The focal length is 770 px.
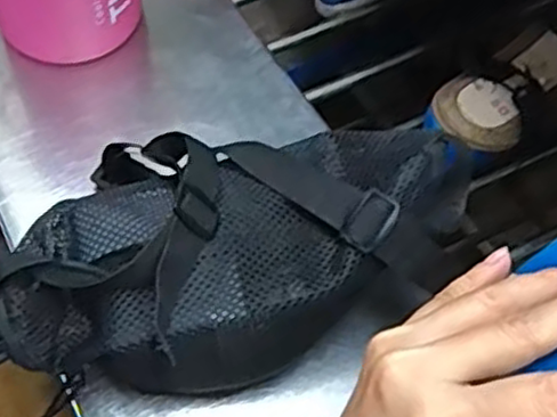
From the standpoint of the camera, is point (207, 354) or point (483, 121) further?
point (483, 121)

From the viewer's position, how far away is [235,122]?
563 millimetres

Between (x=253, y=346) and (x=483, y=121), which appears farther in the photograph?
(x=483, y=121)

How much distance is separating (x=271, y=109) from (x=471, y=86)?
14.6 cm

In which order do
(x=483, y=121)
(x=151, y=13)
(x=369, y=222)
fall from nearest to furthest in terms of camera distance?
(x=369, y=222), (x=483, y=121), (x=151, y=13)

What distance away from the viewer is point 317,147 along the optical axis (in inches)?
17.71

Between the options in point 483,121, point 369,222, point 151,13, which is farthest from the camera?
point 151,13

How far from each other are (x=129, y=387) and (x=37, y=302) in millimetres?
90

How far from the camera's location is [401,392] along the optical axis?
27.8 cm

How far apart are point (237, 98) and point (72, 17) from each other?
0.444ft

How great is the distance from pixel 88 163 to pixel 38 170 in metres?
0.035

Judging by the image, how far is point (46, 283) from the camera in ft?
1.271

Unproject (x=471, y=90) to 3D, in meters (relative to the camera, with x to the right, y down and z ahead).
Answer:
(0.138, -0.086, 0.568)

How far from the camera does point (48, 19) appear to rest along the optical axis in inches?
21.61

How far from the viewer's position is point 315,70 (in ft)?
2.607

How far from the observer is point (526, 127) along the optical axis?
23.40 inches

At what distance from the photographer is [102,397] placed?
0.446 meters

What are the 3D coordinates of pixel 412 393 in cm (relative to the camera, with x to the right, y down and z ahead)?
(4.5, 6.3, 27.5)

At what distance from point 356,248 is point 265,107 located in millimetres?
200

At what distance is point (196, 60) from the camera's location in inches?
23.32

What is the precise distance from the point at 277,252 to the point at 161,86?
228mm

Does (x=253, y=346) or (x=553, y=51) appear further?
(x=553, y=51)

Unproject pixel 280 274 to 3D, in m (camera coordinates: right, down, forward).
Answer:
(0.000, 0.033, 0.404)
